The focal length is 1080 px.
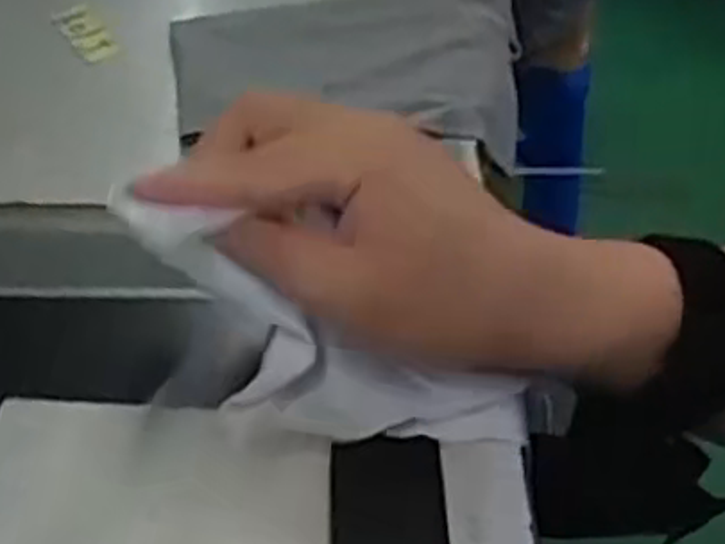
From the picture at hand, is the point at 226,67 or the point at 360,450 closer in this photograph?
the point at 360,450

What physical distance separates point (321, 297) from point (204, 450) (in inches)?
2.56

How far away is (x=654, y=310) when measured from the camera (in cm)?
36.5

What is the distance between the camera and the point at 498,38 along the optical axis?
1.954 ft

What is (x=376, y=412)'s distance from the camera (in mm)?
379

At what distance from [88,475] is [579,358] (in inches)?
6.52

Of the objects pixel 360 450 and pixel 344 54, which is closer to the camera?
pixel 360 450

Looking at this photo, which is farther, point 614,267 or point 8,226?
point 8,226

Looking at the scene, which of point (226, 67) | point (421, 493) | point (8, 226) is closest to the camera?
point (421, 493)

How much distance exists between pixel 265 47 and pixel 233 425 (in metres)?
0.264

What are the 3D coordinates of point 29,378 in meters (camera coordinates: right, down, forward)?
(-0.145, 0.046, 0.454)

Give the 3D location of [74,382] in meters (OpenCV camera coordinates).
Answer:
(-0.125, 0.048, 0.455)

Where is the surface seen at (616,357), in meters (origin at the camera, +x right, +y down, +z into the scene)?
(0.082, 0.028, 0.374)

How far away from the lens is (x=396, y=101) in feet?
1.728

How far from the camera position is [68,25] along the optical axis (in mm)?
572

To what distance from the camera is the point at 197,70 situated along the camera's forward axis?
1.761ft

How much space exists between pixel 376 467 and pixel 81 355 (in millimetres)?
152

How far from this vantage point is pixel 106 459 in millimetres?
335

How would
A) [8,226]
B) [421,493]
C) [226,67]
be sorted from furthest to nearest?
[226,67] > [8,226] > [421,493]

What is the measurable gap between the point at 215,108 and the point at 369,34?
9.1cm

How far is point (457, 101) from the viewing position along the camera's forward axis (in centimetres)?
52.6

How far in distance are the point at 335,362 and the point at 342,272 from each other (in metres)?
0.037

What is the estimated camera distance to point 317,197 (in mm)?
359
